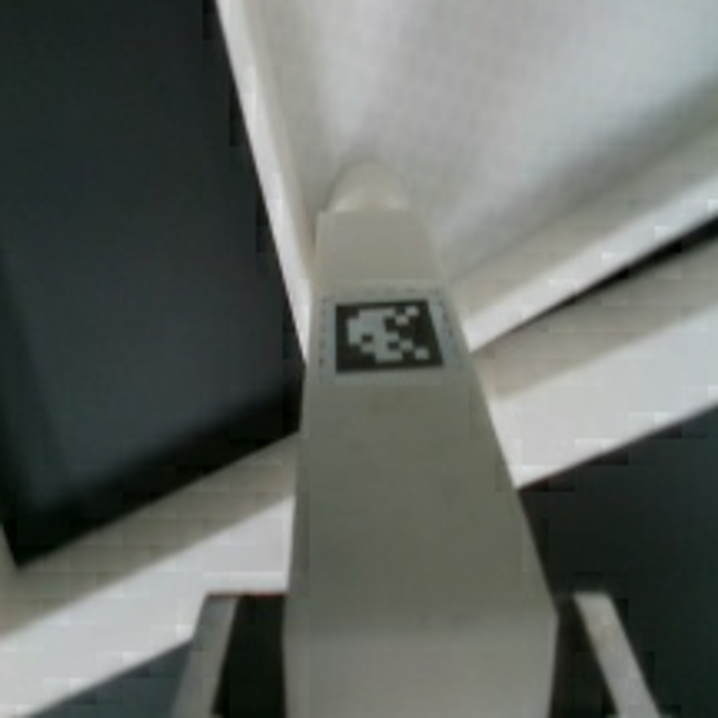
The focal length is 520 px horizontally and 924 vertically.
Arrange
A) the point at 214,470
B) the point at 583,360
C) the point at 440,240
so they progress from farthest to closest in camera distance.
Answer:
the point at 214,470 → the point at 440,240 → the point at 583,360

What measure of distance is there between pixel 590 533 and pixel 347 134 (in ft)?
0.445

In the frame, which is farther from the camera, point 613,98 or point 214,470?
point 214,470

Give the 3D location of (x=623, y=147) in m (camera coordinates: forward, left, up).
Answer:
(0.181, -0.092, 0.041)

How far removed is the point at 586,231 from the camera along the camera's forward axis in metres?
0.178

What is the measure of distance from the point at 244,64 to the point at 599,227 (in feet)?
0.395

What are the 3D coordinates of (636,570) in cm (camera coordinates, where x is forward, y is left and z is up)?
(22.1, -11.7, -5.0)

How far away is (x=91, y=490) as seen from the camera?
213 millimetres

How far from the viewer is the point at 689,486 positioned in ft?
0.697

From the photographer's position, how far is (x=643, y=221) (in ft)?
0.565

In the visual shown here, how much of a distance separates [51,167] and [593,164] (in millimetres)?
190

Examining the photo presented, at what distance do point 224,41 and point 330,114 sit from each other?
0.123 feet

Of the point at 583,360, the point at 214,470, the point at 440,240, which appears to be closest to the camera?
the point at 583,360

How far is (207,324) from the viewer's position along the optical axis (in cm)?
19.8

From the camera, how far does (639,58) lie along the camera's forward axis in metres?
0.175

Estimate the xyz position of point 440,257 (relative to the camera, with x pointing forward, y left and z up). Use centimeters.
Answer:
(19.0, -3.0, 2.1)

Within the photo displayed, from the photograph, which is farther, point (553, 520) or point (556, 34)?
point (553, 520)

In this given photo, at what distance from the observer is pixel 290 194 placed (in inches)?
6.82

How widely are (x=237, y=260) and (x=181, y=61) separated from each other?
42 millimetres

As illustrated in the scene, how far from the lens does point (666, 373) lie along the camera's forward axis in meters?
0.169

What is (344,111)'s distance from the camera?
0.180 meters

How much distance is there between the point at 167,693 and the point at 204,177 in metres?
0.133
